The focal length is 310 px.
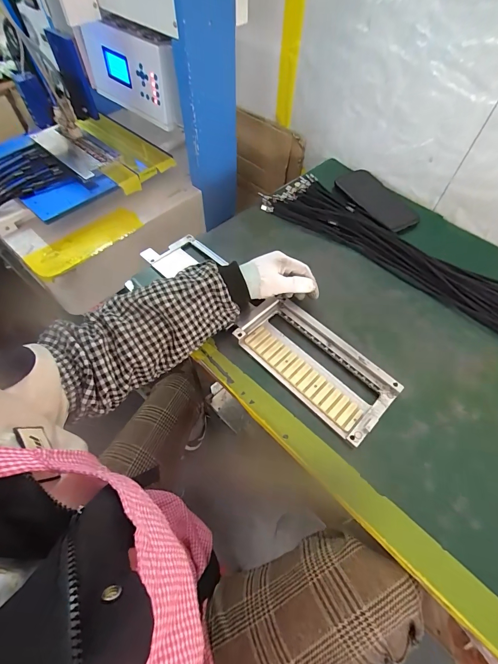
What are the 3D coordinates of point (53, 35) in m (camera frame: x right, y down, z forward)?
(-0.334, -0.507, 0.535)

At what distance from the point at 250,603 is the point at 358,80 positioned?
2.525ft

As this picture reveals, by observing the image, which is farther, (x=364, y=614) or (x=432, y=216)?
(x=432, y=216)

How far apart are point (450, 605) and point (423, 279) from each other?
0.385 metres

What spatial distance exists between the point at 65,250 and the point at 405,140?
0.614 meters

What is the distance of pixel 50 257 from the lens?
1.788 feet

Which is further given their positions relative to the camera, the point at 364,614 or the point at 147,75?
the point at 147,75

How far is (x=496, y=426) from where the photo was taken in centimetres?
36.0

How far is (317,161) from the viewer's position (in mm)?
646

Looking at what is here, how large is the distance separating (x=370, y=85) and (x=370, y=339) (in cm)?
42.7

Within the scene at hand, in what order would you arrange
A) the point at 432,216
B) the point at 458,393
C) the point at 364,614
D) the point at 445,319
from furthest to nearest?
the point at 432,216 → the point at 445,319 → the point at 458,393 → the point at 364,614

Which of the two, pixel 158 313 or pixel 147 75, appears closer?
pixel 158 313

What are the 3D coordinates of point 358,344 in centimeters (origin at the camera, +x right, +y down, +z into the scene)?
(14.6, 1.6, 41.8)

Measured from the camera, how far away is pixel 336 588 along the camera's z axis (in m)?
0.303

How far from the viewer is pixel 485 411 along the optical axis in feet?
1.218

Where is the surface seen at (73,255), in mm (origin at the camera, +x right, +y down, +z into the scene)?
(-309, -135, 552)

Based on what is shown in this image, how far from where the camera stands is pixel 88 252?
559 millimetres

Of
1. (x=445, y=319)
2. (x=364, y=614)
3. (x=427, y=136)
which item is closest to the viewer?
(x=364, y=614)

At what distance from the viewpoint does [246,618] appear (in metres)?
0.335

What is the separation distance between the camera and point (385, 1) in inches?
16.50

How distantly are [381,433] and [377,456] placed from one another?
2.5 centimetres

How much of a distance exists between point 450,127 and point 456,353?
0.338m

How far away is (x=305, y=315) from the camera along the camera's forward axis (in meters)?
0.423
